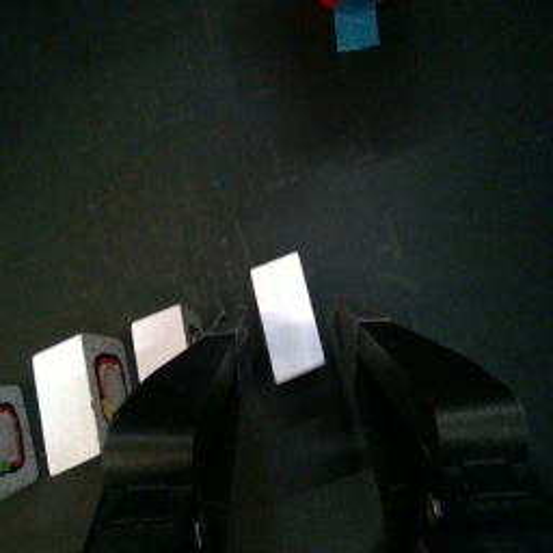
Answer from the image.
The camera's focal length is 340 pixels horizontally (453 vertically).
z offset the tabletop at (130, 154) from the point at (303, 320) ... 50 millimeters
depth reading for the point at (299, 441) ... 166 millimeters
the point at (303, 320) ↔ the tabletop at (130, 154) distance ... 124 millimeters
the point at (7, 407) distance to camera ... 159 millimeters
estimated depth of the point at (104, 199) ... 186 millimeters
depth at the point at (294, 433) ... 167 millimeters
